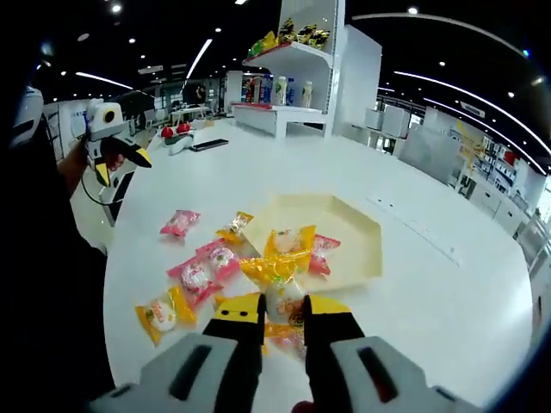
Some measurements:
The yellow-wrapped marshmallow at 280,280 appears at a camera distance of 4.1 inches.
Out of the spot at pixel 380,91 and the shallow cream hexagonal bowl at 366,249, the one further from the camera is the spot at pixel 380,91.
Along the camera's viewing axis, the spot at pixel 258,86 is 41.8 inches out.
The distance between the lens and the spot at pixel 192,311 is 6.3 inches.
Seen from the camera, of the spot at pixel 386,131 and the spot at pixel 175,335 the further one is the spot at pixel 386,131.
